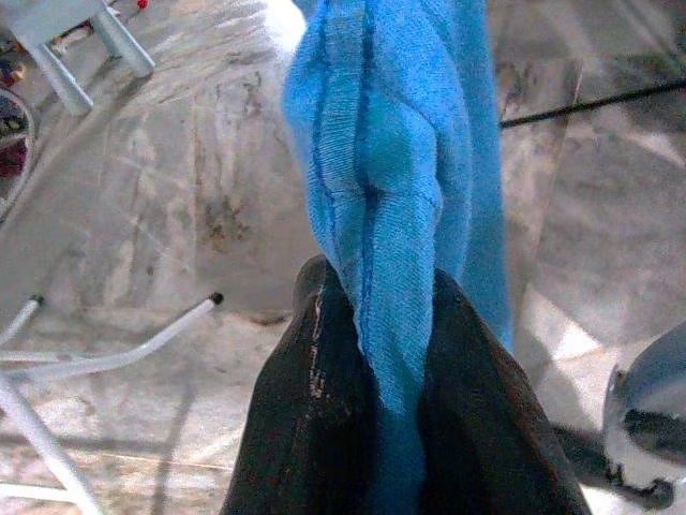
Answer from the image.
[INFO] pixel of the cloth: [390, 215]
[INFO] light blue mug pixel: not visible
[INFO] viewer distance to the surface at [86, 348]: 0.941 m
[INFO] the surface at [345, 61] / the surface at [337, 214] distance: 0.026 m
